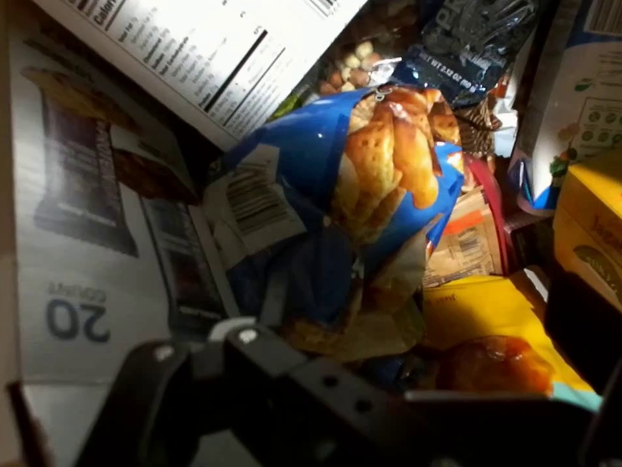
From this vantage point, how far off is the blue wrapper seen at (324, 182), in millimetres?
About 211 mm

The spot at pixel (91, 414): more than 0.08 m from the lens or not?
Yes

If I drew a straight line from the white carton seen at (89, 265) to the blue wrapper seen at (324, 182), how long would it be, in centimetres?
About 10.2 cm

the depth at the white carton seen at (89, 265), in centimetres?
About 15.0 cm

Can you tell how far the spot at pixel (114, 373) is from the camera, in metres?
About 0.132 m

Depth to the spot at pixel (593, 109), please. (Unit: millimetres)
About 256 mm

